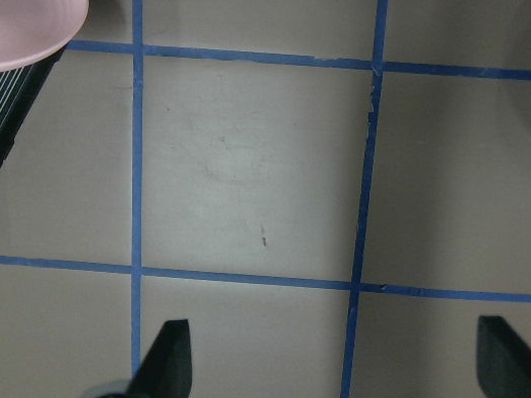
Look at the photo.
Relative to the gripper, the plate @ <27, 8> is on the left.
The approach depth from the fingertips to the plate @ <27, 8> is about 27 centimeters.
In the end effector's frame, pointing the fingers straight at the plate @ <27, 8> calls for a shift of 25 centimeters to the left and 16 centimeters up.
